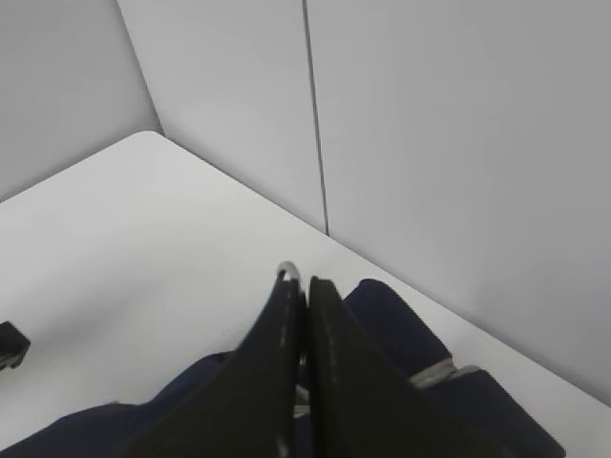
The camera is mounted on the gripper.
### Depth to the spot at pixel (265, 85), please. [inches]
Looks like 19.1 inches.

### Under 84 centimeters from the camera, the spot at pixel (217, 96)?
Yes.

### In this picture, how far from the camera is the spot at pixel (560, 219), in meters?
About 0.308 meters from the camera.

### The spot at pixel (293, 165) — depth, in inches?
It's roughly 20.8 inches from the lens.

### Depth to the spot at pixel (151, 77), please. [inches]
Somewhere near 28.3 inches.

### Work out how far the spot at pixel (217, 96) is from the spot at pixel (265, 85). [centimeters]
About 12.1 centimeters.

